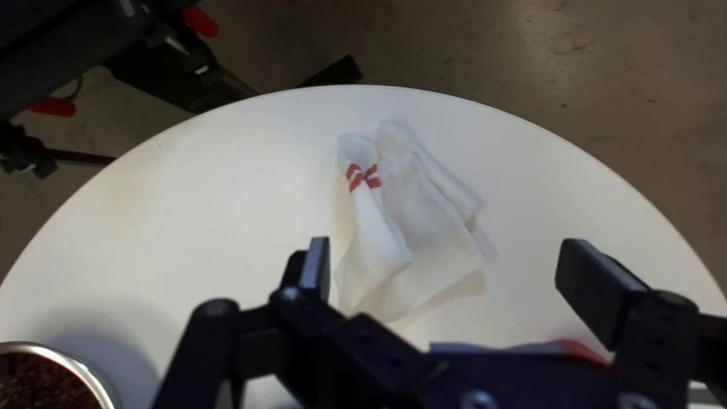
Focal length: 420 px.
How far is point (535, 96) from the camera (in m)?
1.20
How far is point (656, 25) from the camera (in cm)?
116.4
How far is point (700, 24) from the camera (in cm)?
115.5
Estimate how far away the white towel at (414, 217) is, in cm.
46.1
